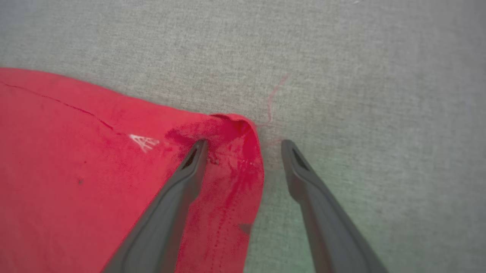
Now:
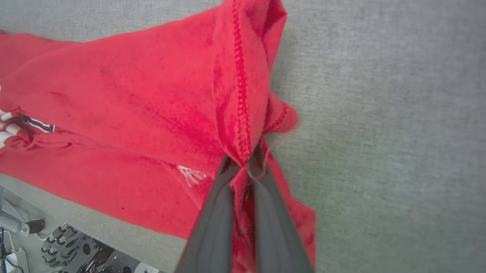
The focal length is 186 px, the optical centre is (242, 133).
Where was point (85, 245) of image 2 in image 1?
out of view
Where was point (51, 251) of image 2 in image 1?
out of view
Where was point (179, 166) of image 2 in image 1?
moved
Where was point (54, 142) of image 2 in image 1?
out of view
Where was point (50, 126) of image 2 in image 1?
out of view
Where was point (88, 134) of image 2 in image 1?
out of view
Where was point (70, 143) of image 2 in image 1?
out of view
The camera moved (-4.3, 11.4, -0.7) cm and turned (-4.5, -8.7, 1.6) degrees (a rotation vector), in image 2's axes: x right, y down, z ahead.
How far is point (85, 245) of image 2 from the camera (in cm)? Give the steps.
Same point in image 1: out of view, so can't triangulate
Depth ≈ 43.0 cm
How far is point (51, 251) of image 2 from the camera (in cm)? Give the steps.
Same point in image 1: out of view, so can't triangulate
Depth ≈ 42.1 cm
